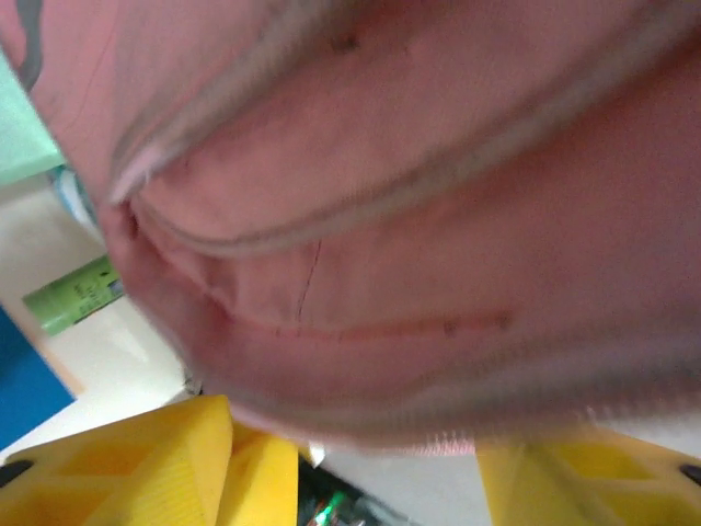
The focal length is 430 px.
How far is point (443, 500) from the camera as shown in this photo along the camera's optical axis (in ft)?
0.85

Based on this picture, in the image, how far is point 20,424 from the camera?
55.0cm

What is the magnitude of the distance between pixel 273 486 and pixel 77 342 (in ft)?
1.91

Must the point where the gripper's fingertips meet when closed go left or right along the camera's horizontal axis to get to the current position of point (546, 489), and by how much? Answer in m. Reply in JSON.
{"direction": "right", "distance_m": 0.028}

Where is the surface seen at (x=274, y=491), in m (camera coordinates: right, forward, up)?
(-0.023, 0.134, -0.072)

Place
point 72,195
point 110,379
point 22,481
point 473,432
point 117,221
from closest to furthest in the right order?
point 22,481 → point 473,432 → point 117,221 → point 72,195 → point 110,379

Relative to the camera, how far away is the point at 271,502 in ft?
0.43

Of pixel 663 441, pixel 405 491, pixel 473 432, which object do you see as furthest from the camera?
pixel 405 491

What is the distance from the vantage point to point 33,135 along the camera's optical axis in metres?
0.38

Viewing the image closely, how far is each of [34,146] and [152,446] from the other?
419 mm

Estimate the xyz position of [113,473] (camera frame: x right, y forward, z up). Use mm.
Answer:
(-39, 71, -35)

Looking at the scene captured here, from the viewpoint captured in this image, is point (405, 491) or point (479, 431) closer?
point (479, 431)

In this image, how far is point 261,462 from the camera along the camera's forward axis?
13.2 centimetres

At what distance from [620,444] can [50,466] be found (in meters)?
0.09

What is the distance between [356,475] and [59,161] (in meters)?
0.39

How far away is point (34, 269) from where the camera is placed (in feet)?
1.86

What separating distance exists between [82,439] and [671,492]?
0.293 feet

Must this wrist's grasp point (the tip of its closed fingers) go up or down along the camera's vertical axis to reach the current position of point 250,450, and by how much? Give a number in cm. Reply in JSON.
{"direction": "down", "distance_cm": 2.4}

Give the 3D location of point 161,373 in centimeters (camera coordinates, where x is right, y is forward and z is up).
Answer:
(-28.9, 66.5, -17.4)

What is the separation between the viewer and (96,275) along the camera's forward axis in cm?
44.7

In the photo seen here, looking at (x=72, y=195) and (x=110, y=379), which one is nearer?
(x=72, y=195)

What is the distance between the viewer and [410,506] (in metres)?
0.30

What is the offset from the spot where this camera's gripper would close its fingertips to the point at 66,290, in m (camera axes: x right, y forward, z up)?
(-0.286, 0.337, 0.004)

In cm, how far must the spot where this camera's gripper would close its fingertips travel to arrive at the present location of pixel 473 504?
18.6

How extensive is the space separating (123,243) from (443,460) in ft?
0.64

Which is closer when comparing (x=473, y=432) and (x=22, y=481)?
(x=22, y=481)

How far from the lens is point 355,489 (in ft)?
1.20
